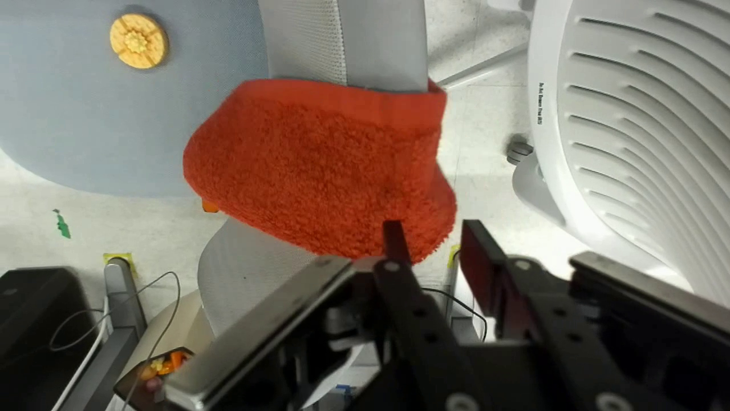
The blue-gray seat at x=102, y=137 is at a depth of 66.7 cm.
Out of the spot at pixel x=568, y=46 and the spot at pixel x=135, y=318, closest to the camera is the spot at pixel x=568, y=46.
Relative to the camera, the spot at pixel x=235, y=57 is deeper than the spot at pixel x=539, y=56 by 10.1 cm.
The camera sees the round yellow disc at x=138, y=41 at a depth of 58.9 cm.
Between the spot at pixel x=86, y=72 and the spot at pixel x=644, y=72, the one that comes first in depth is the spot at pixel x=644, y=72.
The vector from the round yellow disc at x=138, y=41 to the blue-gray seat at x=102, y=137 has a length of 17.6 cm.
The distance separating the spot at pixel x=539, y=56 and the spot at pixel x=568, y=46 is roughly 3.5 cm.
